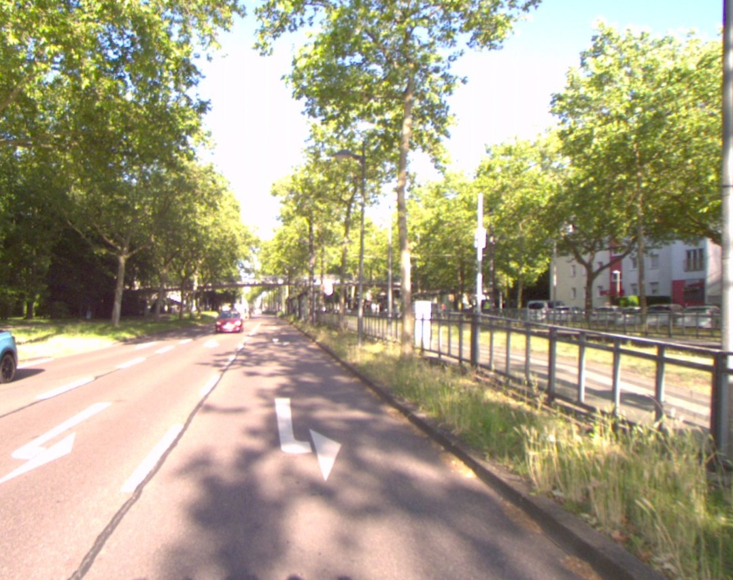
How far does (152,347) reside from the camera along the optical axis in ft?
82.0

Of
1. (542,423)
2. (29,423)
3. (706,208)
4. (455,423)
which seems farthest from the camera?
(706,208)

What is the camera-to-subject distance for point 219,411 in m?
9.78

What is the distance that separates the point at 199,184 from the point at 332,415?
28386mm

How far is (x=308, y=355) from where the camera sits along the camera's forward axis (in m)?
20.4

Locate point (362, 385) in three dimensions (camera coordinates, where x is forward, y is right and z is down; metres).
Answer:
(12.28, -0.20, 1.89)

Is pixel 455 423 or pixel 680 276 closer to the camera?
pixel 455 423

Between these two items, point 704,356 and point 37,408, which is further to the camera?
point 704,356

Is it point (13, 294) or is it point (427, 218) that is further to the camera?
point (427, 218)

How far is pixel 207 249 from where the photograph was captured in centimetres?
5573

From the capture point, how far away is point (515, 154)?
41017mm

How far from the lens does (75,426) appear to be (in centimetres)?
848

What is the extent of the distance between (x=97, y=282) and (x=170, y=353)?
32.9 m

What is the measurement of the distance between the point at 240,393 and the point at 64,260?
4249 cm

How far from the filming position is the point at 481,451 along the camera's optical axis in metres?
5.92

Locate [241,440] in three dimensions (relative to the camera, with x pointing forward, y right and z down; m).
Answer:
(7.71, -1.65, 1.93)

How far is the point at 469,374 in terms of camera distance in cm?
1147

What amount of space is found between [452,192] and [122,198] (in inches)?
1078

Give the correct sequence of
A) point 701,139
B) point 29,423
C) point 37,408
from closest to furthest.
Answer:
point 29,423 < point 37,408 < point 701,139

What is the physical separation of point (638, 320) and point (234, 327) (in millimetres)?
21006

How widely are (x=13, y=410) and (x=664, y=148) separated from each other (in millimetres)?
24446

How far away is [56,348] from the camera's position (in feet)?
73.6

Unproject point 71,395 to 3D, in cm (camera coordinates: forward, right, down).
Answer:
(1149, -597, 212)
